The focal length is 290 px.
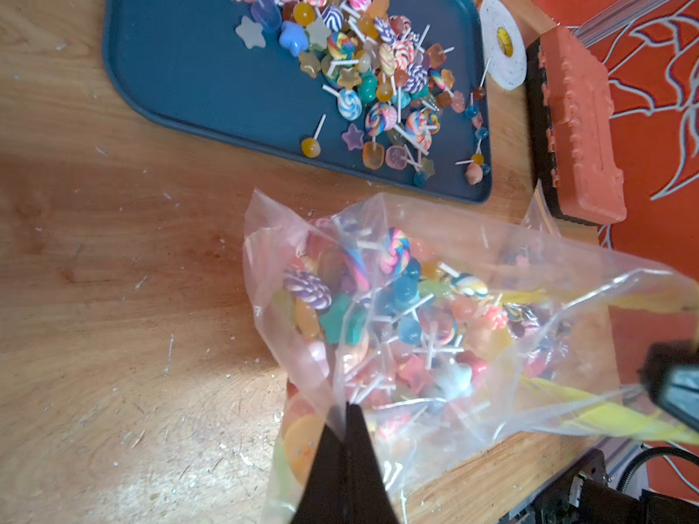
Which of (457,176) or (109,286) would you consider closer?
(109,286)

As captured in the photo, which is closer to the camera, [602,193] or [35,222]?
[35,222]

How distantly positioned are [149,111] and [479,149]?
34.9 centimetres

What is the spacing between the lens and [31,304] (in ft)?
0.476

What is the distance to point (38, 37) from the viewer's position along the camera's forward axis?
0.154 meters

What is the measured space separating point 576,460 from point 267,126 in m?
0.575

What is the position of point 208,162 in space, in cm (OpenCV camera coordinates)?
(-9.8, -6.5, 19.9)

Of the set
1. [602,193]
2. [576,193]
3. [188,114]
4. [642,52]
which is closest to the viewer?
[188,114]

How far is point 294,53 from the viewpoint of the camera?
9.16 inches

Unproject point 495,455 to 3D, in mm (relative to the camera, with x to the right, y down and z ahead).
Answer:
(164, 204, 341)

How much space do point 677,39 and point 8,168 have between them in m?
0.944

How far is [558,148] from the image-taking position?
1.410 feet

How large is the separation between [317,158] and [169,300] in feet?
0.487

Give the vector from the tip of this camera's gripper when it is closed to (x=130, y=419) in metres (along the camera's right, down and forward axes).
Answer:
(-0.121, 0.035, 0.067)

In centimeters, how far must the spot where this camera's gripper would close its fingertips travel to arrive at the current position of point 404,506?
23.3

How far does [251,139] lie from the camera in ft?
0.700

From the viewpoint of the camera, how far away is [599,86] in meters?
0.499

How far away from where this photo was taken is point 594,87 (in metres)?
0.484

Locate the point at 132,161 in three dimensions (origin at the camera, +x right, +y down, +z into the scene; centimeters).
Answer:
(-13.3, -5.8, 17.4)

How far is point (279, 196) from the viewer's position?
8.91 inches

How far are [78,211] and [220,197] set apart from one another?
0.076 meters

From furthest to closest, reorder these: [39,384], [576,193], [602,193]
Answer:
[602,193]
[576,193]
[39,384]

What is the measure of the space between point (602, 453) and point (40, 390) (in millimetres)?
677

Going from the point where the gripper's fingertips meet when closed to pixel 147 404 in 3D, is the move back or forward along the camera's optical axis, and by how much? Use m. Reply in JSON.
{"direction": "forward", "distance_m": 0.072}

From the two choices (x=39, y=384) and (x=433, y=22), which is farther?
(x=433, y=22)

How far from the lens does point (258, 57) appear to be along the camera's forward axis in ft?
0.724

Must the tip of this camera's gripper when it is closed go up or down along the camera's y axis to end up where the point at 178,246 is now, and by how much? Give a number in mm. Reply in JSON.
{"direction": "up", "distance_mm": 57}
